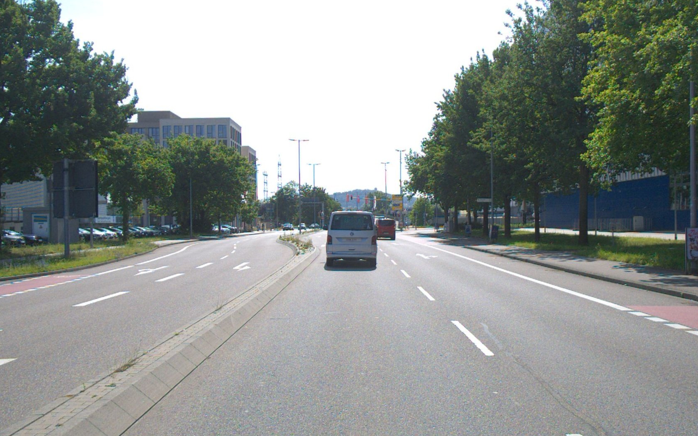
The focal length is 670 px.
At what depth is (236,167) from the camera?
7803 cm

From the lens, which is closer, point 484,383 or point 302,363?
point 484,383

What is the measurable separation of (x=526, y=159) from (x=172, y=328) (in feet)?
136

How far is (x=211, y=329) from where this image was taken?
875 centimetres

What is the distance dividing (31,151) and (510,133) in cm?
2659

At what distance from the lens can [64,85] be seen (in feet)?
114

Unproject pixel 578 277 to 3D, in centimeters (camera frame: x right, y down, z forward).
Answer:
(684, 168, 1980)

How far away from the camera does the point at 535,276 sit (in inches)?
791

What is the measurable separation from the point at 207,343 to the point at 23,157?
109 ft

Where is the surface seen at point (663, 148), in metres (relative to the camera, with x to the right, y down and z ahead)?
(13.58, -2.88, 28.57)

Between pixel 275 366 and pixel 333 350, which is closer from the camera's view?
pixel 275 366

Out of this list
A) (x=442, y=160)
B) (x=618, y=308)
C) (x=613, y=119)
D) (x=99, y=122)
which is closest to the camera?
(x=618, y=308)

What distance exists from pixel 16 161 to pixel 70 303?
24350mm

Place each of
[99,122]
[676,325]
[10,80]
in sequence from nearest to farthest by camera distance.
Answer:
[676,325] → [10,80] → [99,122]

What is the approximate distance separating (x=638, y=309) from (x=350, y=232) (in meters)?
12.2

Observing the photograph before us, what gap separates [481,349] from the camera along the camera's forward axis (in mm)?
8336

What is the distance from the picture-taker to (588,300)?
1377 cm

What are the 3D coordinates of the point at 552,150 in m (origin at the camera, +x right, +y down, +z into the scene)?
(12.38, -3.89, 40.36)

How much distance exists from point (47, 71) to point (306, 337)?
3175 centimetres

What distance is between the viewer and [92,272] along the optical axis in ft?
86.2

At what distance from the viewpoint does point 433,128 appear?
224ft

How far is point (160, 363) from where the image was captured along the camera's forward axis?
6632 mm

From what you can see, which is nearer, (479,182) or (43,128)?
(43,128)
